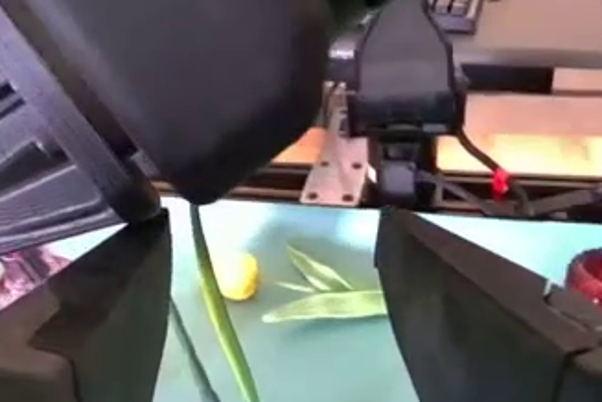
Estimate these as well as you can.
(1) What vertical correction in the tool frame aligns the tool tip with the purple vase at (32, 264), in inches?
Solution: 5.0 inches down
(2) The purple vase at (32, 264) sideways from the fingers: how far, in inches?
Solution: 4.6 inches to the left
